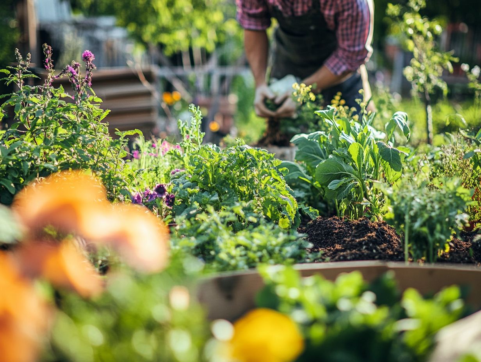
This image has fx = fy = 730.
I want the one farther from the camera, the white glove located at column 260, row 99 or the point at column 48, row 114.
The white glove located at column 260, row 99.
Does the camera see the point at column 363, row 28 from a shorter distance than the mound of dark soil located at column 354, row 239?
No.
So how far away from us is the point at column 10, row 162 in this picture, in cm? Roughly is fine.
168cm.
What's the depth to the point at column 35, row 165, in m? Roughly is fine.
1.69m.
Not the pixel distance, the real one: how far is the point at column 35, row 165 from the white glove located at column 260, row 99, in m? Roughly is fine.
1.09m.
